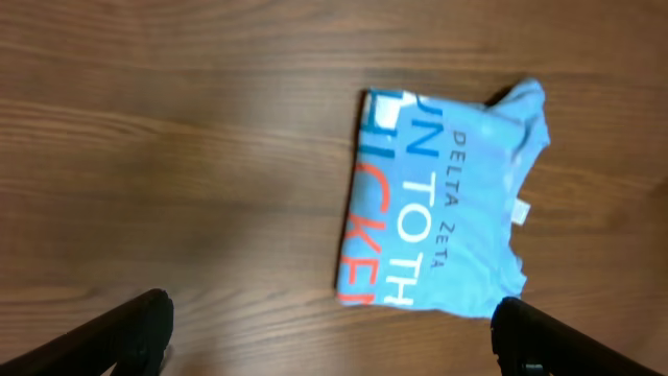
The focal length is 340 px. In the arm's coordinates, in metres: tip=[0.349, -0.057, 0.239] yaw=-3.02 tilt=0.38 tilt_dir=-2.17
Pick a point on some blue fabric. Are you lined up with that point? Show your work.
Blue fabric: at (449, 151)
Spot straight below the gripper: (268, 180)
Error right in the image ≈ 0.170 m
Error up in the image ≈ 0.031 m
Image right, in the arm's axes = (cos(yaw), sin(yaw)) = (cos(-3.02), sin(-3.02)) = (-0.993, -0.121)
Image up, in the arm's axes = (-sin(yaw), cos(yaw)) = (0.121, -0.993)
Move = error right · image right + error up · image up = 0.170 · (-0.993, -0.121) + 0.031 · (0.121, -0.993) = (-0.165, -0.051) m
New position = tip + move = (0.349, -0.057) + (-0.165, -0.051) = (0.184, -0.108) m
Distance to move = √((-0.165)² + (-0.051)²) = 0.173 m
Lined up (within 0.02 m)? 0.173 ≥ 0.02, so no
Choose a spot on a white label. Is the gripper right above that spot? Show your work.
White label: at (520, 208)
Spot straight below the gripper: (268, 180)
Error right in the image ≈ 0.298 m
Error up in the image ≈ -0.041 m
Image right, in the arm's axes = (cos(yaw), sin(yaw)) = (cos(-3.02), sin(-3.02)) = (-0.993, -0.121)
Image up, in the arm's axes = (-sin(yaw), cos(yaw)) = (0.121, -0.993)
Move = error right · image right + error up · image up = 0.298 · (-0.993, -0.121) + (-0.041) · (0.121, -0.993) = (-0.301, 0.005) m
New position = tip + move = (0.349, -0.057) + (-0.301, 0.005) = (0.048, -0.052) m
Distance to move = √((-0.301)² + 0.005²) = 0.301 m
Lined up (within 0.02 m)? 0.301 ≥ 0.02, so no
